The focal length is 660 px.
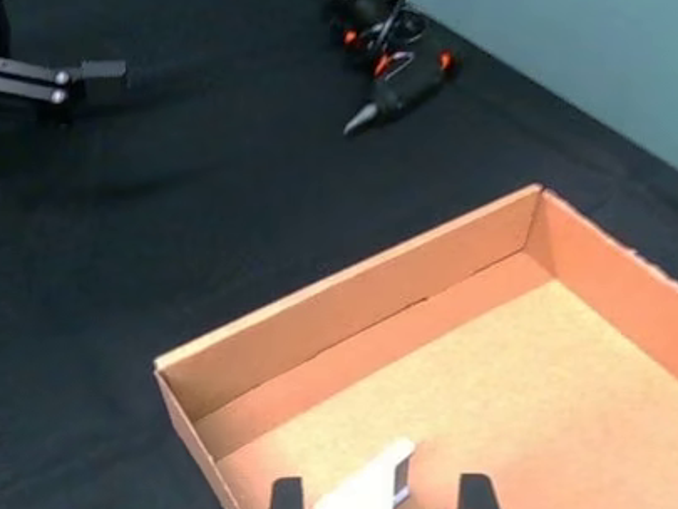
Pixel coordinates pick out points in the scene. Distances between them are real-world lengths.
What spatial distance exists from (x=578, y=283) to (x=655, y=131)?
0.49 metres

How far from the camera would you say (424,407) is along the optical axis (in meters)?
0.28

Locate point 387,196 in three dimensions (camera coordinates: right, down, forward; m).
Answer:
(0.028, -0.033, 0.381)

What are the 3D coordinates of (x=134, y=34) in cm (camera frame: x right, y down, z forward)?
(-15.8, -17.1, 51.5)

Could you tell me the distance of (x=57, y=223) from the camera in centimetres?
35.4

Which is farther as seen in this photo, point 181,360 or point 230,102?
point 230,102

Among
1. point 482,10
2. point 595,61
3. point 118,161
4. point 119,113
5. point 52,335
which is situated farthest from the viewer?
point 482,10

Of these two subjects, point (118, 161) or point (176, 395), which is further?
point (118, 161)

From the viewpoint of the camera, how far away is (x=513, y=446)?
0.868ft

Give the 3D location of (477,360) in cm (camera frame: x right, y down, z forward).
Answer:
(6.2, 4.8, 29.5)

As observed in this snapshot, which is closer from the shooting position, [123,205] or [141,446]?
[141,446]

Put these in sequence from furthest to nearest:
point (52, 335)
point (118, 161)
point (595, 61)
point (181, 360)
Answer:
point (595, 61)
point (118, 161)
point (52, 335)
point (181, 360)

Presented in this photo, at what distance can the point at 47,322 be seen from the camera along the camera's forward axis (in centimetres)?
30.5

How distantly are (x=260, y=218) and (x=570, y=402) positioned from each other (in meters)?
0.18

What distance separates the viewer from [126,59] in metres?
0.48

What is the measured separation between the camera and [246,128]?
1.396ft

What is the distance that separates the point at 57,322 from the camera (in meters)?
0.30

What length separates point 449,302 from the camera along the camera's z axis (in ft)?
1.05

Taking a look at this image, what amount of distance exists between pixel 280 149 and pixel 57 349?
7.18 inches

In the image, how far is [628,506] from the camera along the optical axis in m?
0.25

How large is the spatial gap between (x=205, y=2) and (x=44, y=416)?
0.40 m

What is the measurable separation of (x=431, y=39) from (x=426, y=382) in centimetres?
27.1

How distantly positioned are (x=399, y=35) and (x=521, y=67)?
1.579 feet
